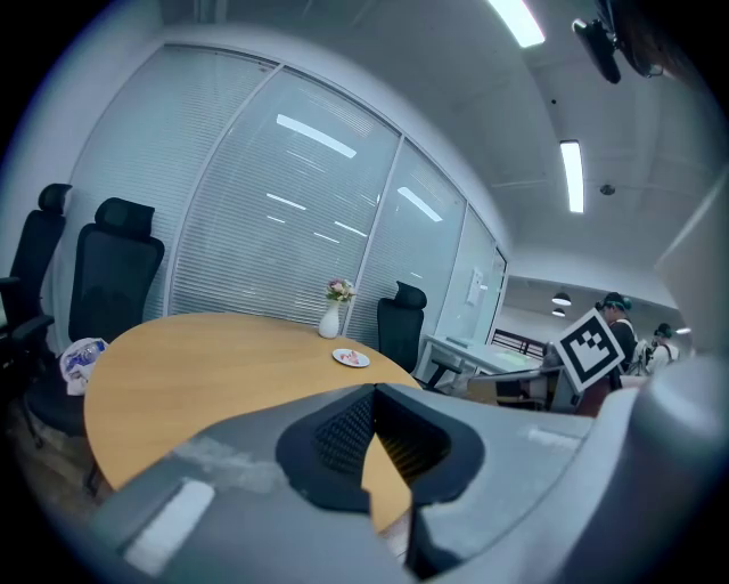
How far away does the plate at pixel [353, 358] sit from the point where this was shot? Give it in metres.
approximately 0.674 m
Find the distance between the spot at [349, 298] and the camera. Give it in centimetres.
approximately 86.8 cm
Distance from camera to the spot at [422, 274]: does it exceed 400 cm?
no
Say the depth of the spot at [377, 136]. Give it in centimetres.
approximately 102.6 cm
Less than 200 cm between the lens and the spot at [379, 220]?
yes
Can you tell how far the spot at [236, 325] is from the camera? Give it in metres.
approximately 0.615 m
